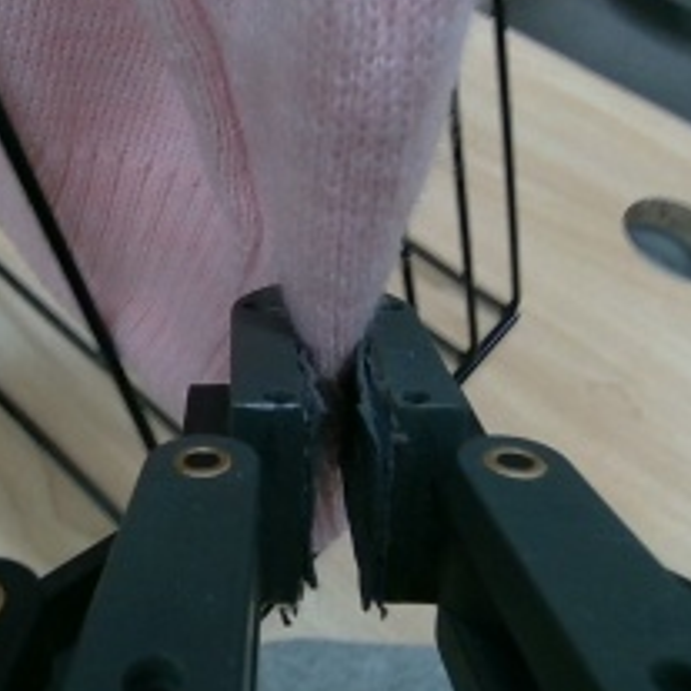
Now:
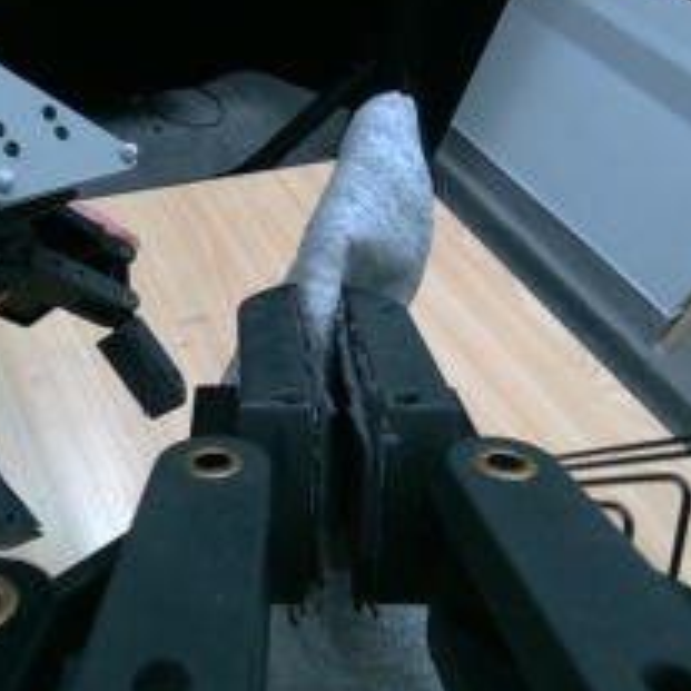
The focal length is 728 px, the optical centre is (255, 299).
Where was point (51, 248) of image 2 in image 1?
out of view
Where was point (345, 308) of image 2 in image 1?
moved
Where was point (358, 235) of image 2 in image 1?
moved
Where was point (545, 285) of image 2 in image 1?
hidden
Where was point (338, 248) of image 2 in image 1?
moved
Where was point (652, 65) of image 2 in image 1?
out of view
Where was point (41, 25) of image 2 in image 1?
out of view
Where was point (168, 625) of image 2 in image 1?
on the gripper
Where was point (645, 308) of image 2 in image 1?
hidden
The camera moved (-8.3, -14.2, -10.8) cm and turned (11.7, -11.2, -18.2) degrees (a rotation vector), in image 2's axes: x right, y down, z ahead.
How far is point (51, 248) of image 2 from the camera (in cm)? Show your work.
In image 1: out of view, so can't triangulate
Depth ~ 28.1 cm
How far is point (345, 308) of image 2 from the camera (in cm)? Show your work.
In image 1: it moved, so can't triangulate
Depth ~ 10.9 cm
